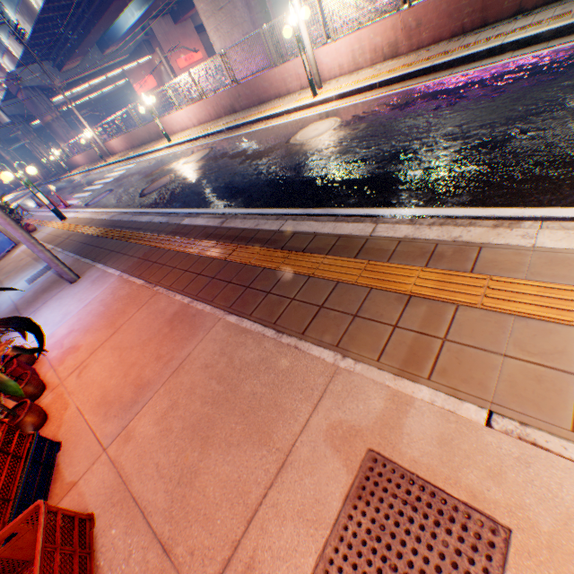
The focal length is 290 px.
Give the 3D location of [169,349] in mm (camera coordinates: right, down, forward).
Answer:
(-1266, 669, 3080)

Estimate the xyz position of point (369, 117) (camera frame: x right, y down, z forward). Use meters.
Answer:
(1.90, -3.87, 6.57)

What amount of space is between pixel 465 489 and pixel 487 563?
265 millimetres

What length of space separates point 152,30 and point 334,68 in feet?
133

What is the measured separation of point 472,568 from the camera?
1.23 metres

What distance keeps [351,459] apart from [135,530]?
1495 millimetres

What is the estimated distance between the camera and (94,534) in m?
1.97

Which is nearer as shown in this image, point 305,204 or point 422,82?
point 305,204

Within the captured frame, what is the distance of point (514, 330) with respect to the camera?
6.07 ft

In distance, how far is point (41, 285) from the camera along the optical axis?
254 inches

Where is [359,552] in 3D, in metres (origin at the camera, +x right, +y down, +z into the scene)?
(0.35, 1.29, 1.40)

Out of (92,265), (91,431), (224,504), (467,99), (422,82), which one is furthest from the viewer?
(422,82)

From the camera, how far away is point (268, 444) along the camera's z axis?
6.37ft

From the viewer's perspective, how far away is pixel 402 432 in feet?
5.54

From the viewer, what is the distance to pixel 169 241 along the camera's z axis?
5.32 m

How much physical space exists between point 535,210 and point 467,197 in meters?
0.68

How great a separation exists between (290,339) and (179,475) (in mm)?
1273

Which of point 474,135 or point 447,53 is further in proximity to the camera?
point 447,53

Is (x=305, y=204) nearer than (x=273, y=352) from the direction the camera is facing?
No

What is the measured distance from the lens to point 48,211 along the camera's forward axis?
671 inches

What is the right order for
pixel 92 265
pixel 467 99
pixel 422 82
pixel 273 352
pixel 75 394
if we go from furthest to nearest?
pixel 422 82 → pixel 92 265 → pixel 467 99 → pixel 75 394 → pixel 273 352

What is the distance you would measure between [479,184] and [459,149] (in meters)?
1.07

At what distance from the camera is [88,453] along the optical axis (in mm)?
2492
